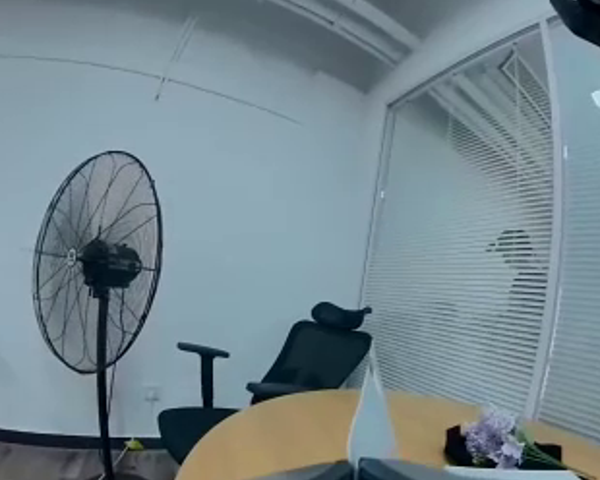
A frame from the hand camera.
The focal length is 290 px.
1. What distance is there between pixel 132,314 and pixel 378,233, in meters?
About 1.329m, straight-line.
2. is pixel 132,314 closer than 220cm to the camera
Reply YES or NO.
YES
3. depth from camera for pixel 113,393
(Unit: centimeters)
Around 133.7cm.
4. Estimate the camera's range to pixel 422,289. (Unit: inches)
I'd say 49.9in.
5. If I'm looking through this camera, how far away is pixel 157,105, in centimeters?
164.1cm.
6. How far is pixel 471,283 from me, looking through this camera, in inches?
Approximately 40.2in.
